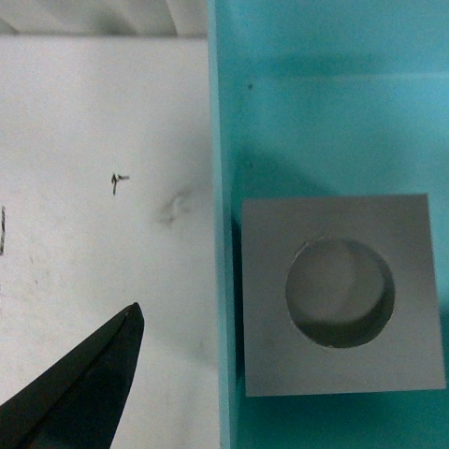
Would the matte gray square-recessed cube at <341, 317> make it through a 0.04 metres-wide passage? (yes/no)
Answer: No.
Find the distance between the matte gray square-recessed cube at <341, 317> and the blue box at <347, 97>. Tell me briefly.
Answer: Looks like 0.163 metres.
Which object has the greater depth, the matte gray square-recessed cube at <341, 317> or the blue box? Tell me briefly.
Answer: The blue box is more distant.
